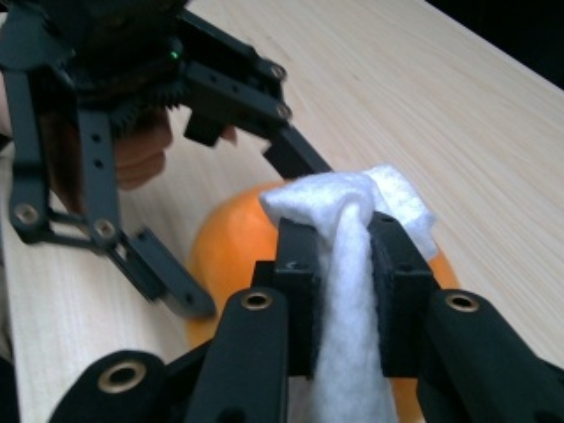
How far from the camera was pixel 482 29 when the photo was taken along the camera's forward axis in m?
1.386

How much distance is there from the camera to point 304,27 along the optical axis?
1.616ft

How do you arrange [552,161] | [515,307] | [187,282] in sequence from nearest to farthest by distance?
1. [187,282]
2. [515,307]
3. [552,161]

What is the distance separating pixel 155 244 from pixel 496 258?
24.9 cm

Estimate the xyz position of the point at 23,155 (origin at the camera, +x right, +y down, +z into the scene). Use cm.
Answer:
(-8.2, -1.8, 12.5)

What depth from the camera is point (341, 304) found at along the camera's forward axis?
0.081 meters

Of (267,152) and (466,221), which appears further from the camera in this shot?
(466,221)

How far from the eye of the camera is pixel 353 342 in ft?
0.252

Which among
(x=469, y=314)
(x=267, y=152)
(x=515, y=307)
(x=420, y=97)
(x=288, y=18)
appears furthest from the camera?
(x=288, y=18)

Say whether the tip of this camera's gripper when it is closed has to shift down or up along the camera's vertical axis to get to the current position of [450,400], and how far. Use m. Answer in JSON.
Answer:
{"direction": "down", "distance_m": 0.025}

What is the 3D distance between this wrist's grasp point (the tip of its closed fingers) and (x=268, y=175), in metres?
0.201

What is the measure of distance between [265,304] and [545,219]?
329mm

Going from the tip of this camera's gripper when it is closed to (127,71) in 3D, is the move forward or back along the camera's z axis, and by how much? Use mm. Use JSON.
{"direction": "forward", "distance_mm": 34}

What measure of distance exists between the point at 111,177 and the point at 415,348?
0.363 ft

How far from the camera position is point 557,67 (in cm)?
136.1

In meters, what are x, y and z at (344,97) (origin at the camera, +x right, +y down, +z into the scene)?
(0.065, -0.118, 0.394)

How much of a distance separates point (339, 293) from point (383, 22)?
0.551 meters

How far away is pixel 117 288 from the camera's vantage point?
233 mm

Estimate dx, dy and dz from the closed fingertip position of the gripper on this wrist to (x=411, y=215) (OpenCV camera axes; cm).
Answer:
(2.6, -0.5, 0.2)

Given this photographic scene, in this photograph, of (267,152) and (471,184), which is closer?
(267,152)

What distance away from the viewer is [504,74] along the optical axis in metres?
0.474

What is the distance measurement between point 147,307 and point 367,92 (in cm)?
30.8

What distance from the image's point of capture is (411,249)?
0.081 meters

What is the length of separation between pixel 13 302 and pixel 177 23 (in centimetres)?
17.9

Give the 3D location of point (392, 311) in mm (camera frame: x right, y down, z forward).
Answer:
(22, 19, 74)

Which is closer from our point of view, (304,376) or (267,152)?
(304,376)

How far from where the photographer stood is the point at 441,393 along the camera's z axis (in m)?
0.065
